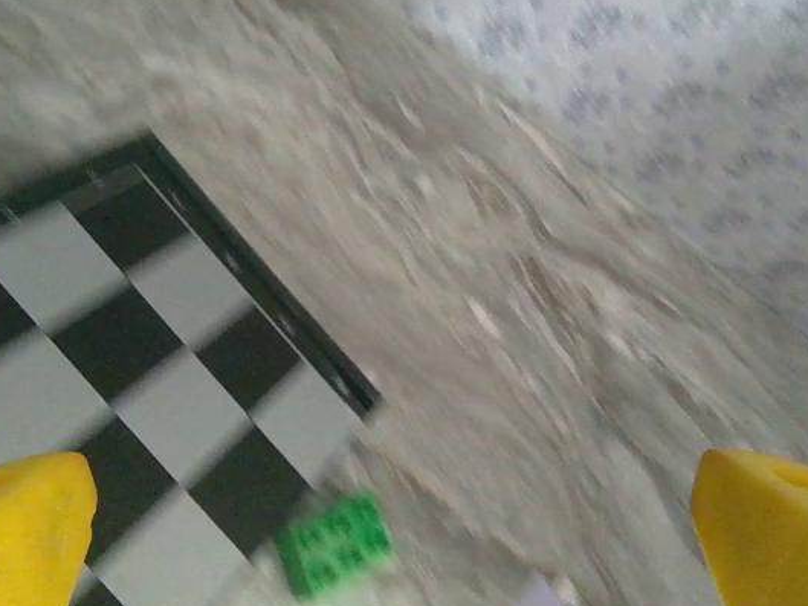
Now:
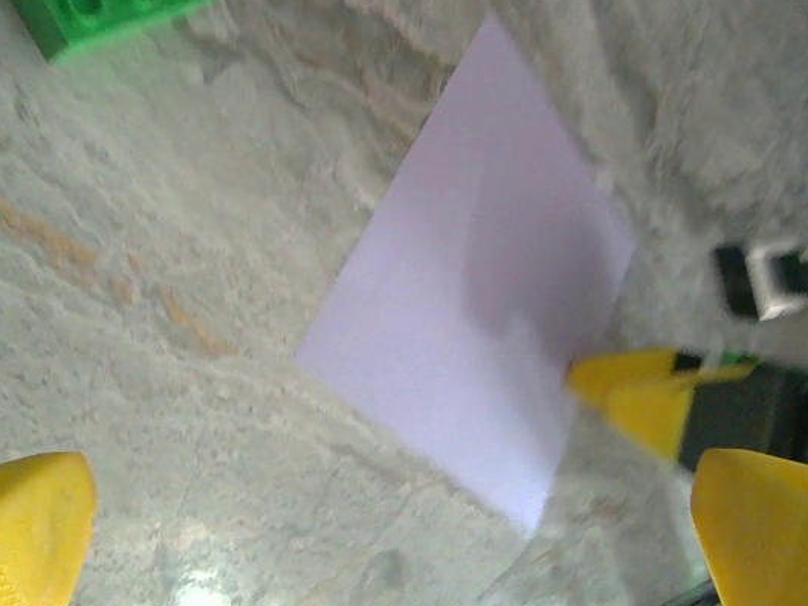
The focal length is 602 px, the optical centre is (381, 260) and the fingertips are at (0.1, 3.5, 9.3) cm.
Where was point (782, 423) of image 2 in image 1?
out of view
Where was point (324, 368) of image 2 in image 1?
out of view
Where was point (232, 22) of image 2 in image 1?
[398, 560]
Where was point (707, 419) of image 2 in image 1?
out of view
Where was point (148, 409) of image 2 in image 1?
out of view
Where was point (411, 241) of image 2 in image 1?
out of view
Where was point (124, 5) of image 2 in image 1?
[345, 571]
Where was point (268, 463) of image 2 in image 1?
out of view
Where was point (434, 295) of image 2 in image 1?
out of view
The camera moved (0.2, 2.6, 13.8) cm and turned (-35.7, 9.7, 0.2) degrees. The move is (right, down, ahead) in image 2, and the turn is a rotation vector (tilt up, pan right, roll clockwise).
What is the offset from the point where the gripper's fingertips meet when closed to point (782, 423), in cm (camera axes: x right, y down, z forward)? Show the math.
Same point in image 1: out of view, so can't triangulate
Depth ≈ 24.4 cm
Right of the camera ≈ 16.5 cm
Down from the camera ≈ 6.7 cm
Offset = (right, down, depth) − fingertips = (16.5, 6.7, 24.4) − (0.1, 3.5, 9.3) = (16.4, 3.2, 15.1) cm
Is that point where the fingertips would close? no
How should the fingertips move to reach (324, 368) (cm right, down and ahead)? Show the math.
Same point in image 1: out of view, so can't triangulate
Depth ≈ 22.7 cm
Right of the camera = (x − centre x) × depth ÷ focal length = (324 − 381) × 22.7 ÷ 602 = -2.1 cm
Down from the camera = (y − centre y) × depth ÷ focal length = (368 − 260) × 22.7 ÷ 602 = 4.1 cm
Offset = (right, down, depth) − fingertips = (-2.1, 4.1, 22.7) − (0.1, 3.5, 9.3) = (-2.2, 0.6, 13.4) cm
Is that point where the fingertips would close? no
